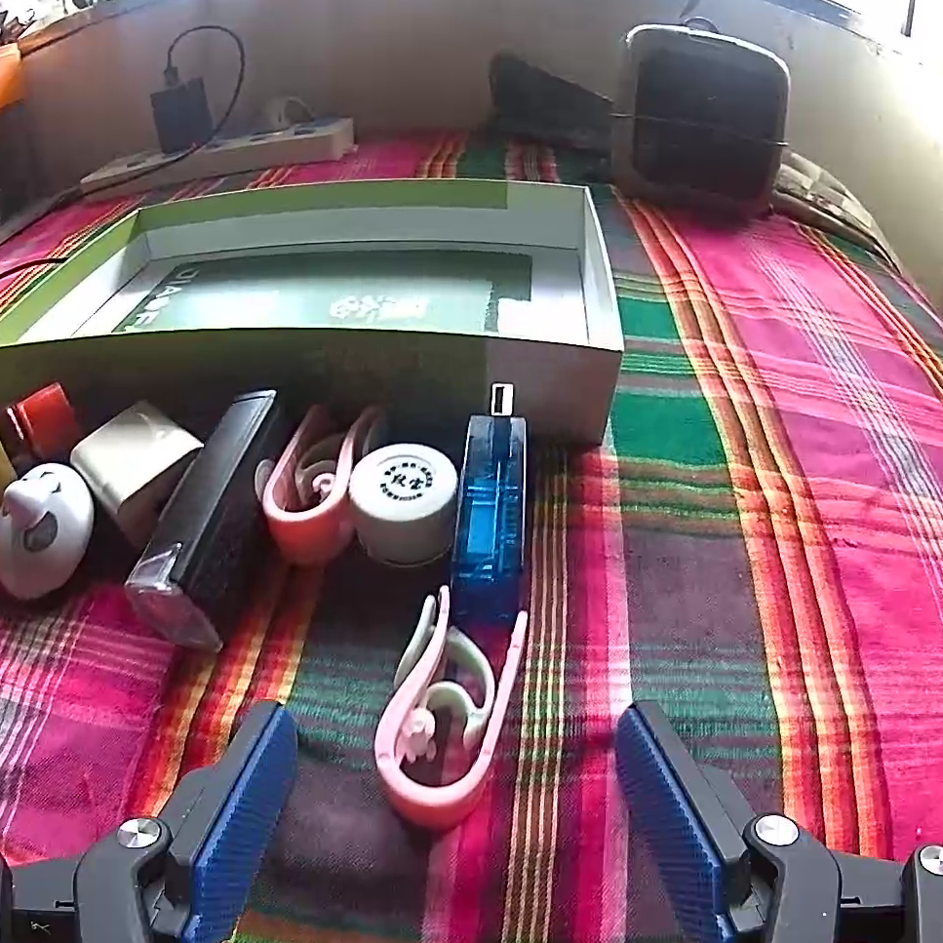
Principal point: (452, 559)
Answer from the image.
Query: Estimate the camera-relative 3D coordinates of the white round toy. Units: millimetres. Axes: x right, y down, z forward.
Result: (-112, -8, 137)
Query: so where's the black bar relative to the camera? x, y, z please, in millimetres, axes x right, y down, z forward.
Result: (-54, -7, 125)
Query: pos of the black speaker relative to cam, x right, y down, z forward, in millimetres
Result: (160, -280, 276)
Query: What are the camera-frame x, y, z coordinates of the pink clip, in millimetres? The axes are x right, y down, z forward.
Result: (-1, 34, 114)
